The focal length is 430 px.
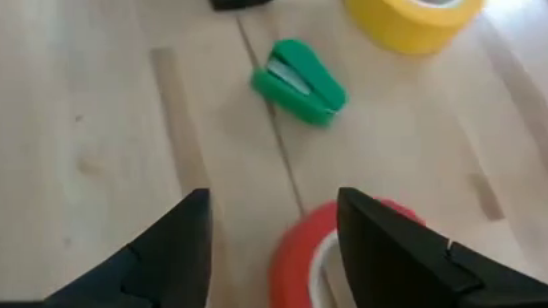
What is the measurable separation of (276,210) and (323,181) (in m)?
0.024

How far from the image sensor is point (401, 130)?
198 mm

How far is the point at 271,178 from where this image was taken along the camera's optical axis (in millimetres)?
177

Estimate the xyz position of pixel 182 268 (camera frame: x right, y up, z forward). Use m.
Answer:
(-0.015, -0.019, 0.070)

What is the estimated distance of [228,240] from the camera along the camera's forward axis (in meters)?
0.165

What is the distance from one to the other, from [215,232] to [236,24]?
0.097 metres

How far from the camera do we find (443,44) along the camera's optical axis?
0.694 feet

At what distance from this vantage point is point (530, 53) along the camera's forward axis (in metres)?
0.231

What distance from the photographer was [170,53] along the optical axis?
0.612 feet

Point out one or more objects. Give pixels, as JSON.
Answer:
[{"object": "red tape ring", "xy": [332, 287]}]

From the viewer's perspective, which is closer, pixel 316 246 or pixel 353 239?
pixel 353 239

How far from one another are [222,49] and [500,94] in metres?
0.137

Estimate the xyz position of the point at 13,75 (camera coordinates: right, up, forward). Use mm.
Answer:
(-107, 32, 168)

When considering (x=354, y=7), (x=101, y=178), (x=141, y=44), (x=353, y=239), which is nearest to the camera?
(x=353, y=239)

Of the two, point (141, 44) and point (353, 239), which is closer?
point (353, 239)

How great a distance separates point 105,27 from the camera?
184 millimetres

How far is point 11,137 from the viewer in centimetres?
16.0

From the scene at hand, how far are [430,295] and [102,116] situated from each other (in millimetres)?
143
